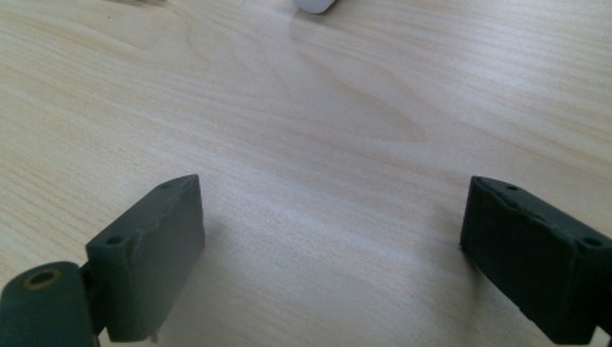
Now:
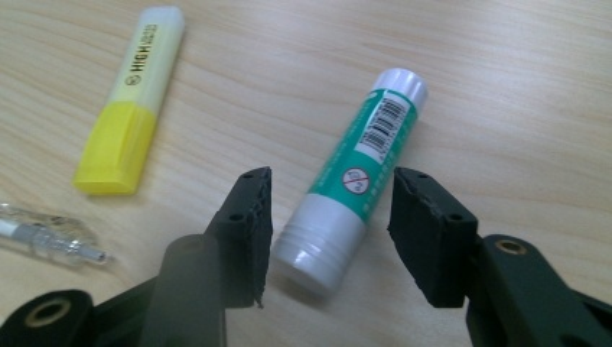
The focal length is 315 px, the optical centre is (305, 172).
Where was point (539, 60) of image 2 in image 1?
out of view
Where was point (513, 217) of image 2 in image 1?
out of view
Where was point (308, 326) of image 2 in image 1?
[314, 32]
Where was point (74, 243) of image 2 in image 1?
out of view
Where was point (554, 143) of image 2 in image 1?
out of view
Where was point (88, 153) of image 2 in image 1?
out of view
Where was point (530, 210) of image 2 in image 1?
out of view
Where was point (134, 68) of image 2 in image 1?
out of view
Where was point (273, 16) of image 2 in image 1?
out of view
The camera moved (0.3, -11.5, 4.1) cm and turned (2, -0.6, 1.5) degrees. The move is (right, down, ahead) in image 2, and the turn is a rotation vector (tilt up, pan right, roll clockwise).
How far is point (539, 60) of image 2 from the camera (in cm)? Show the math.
Match in image 1: out of view, so can't triangulate
Depth: about 17.5 cm
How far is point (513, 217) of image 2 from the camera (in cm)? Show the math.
Match in image 1: out of view, so can't triangulate
Depth: about 12.8 cm
